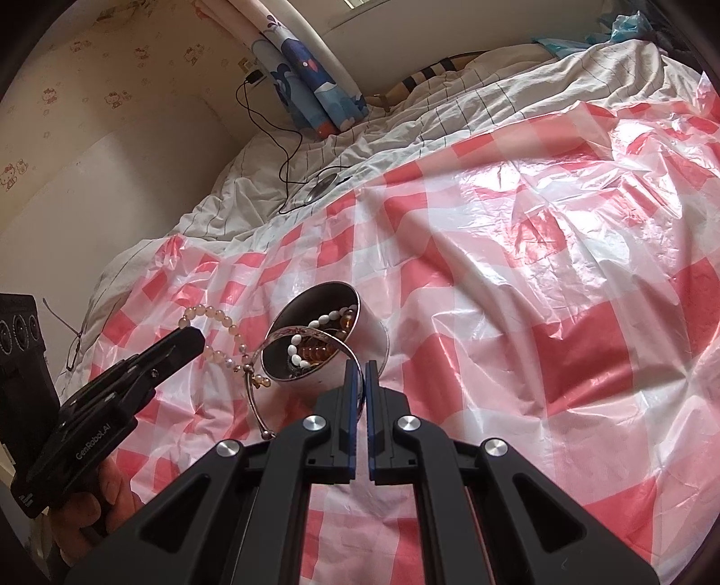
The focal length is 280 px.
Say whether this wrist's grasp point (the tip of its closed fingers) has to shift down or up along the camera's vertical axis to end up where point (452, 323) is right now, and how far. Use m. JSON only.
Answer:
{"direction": "up", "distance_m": 0.023}

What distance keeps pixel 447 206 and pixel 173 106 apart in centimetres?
123.9

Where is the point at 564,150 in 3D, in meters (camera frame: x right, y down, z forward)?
(0.240, -0.180, 0.224)

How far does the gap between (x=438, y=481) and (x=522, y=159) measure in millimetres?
344

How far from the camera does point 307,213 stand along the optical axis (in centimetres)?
54.0

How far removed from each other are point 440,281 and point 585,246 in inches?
4.73

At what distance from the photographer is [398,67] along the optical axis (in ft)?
2.23

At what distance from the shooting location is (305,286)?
1.095ft

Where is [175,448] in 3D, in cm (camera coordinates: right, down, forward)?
(-24.5, 19.2, 26.4)

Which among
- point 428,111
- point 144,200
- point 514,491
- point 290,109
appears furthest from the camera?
point 290,109

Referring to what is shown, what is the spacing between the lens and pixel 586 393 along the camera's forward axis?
0.11 metres

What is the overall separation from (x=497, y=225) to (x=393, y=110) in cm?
70.5

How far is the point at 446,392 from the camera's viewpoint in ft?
0.46

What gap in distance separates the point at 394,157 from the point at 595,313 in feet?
1.59

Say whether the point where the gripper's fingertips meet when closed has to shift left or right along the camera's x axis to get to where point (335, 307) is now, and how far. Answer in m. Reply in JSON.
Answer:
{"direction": "left", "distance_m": 0.024}

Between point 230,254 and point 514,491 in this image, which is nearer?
point 514,491

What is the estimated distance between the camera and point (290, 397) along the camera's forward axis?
0.770ft

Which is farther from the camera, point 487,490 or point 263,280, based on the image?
point 263,280

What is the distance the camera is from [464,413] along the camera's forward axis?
12.0 cm

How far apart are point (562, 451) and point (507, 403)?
0.04 m

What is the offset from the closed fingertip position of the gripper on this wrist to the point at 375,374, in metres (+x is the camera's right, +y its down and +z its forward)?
(0.004, -0.007, -0.020)

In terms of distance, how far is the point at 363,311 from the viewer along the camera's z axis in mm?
200

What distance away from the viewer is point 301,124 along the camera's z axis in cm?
78.0

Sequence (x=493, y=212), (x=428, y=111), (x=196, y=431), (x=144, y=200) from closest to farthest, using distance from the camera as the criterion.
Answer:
1. (x=493, y=212)
2. (x=196, y=431)
3. (x=428, y=111)
4. (x=144, y=200)

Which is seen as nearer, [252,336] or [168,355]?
[168,355]

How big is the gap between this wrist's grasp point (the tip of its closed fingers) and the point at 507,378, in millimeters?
84

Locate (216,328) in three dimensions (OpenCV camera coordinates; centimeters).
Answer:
(-21.8, 3.9, 37.2)
